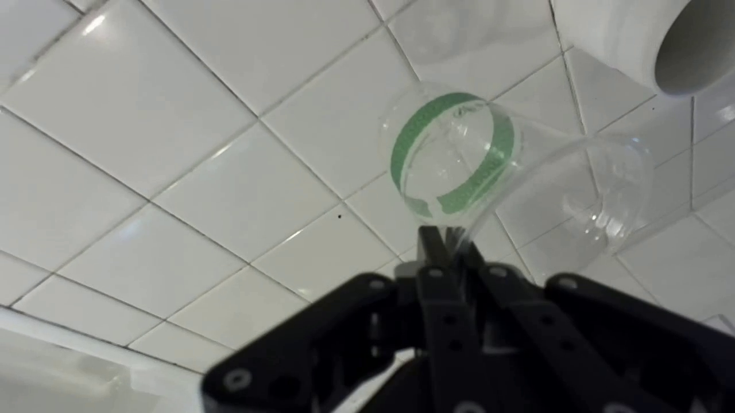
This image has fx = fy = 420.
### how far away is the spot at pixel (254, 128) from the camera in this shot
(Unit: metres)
0.316

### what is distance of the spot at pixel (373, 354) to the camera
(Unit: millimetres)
123

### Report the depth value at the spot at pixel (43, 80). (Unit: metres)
0.257

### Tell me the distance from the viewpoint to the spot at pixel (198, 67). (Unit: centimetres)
27.6

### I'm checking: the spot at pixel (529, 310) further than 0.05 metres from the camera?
Yep

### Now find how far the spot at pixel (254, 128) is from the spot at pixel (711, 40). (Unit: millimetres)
324

